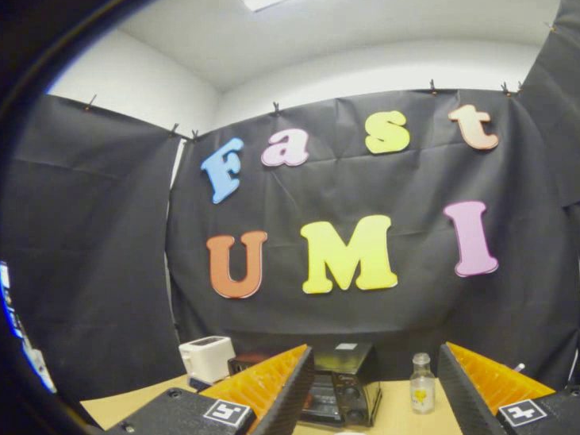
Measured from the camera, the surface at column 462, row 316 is 65.2 cm away.
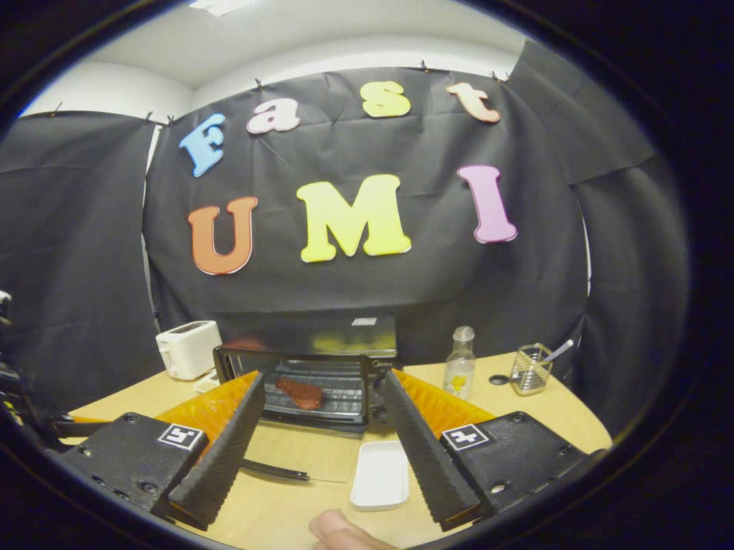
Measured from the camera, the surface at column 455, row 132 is 72.6 cm away.
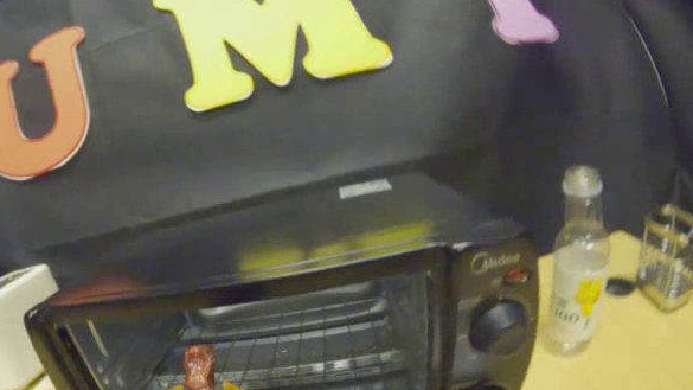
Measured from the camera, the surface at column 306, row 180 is 59.7 cm away.
